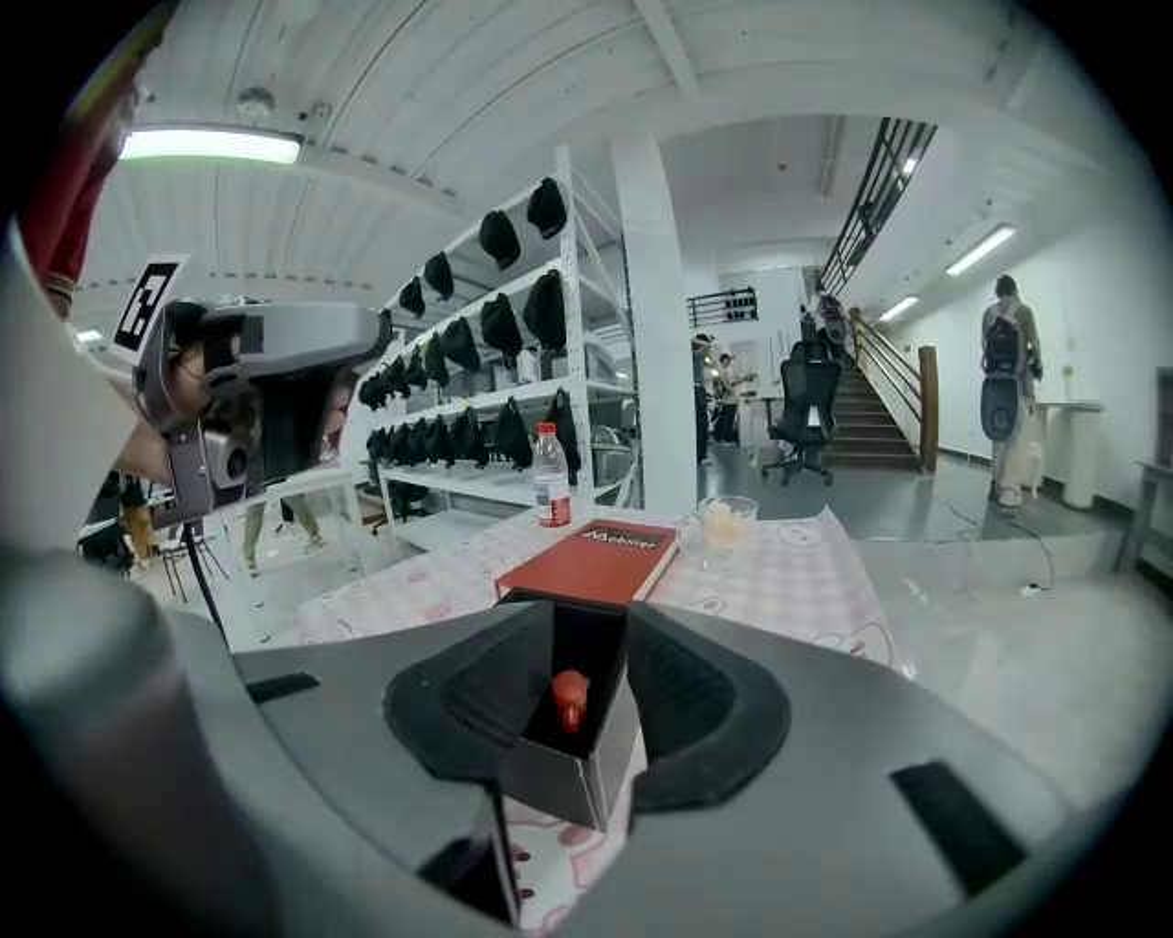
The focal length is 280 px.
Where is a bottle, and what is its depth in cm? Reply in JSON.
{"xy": [552, 477], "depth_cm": 49.7}
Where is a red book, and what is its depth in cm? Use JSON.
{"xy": [613, 561], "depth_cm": 36.9}
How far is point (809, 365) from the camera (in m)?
1.70
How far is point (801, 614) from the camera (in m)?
0.25
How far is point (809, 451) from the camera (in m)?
2.33
